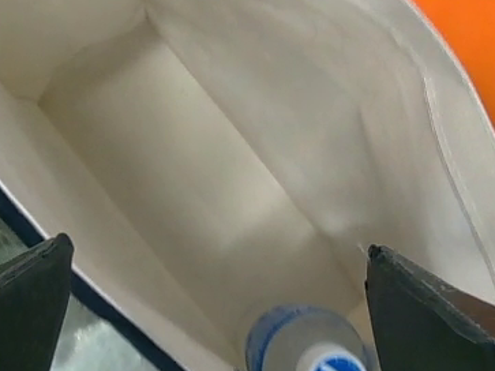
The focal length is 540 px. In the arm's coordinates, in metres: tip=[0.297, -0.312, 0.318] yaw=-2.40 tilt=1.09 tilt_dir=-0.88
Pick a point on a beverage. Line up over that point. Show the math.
Beverage: at (306, 353)
Spot straight below the gripper: (199, 285)
Gap right in the picture ≈ 0.048 m
Gap up in the picture ≈ -0.037 m
Picture right, in the arm's axes = (cos(yaw), sin(yaw)) = (cos(-2.40), sin(-2.40)) = (-0.737, -0.675)
Picture up, in the arm's axes = (-sin(yaw), cos(yaw)) = (0.675, -0.737)
Move = gap right × picture right + gap up × picture up = 0.048 × (-0.737, -0.675) + (-0.037) × (0.675, -0.737) = (-0.060, -0.005) m
New position = tip + move = (0.297, -0.312) + (-0.060, -0.005) = (0.237, -0.317) m
Distance to move = √((-0.060)² + (-0.005)²) = 0.060 m
Lined up to begin with (within 0.02 m)? 0.060 ≥ 0.02, so no
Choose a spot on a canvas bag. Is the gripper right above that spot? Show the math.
Canvas bag: at (152, 56)
Spot straight below the gripper: (199, 285)
Gap right in the picture ≈ -0.048 m
Gap up in the picture ≈ 0.197 m
Picture right, in the arm's axes = (cos(yaw), sin(yaw)) = (cos(-2.40), sin(-2.40)) = (-0.737, -0.675)
Picture up, in the arm's axes = (-sin(yaw), cos(yaw)) = (0.675, -0.737)
Move = gap right × picture right + gap up × picture up = -0.048 × (-0.737, -0.675) + 0.197 × (0.675, -0.737) = (0.168, -0.113) m
New position = tip + move = (0.297, -0.312) + (0.168, -0.113) = (0.465, -0.425) m
Distance to move = √(0.168² + (-0.113)²) = 0.202 m
Lined up (within 0.02 m)? 0.202 ≥ 0.02, so no
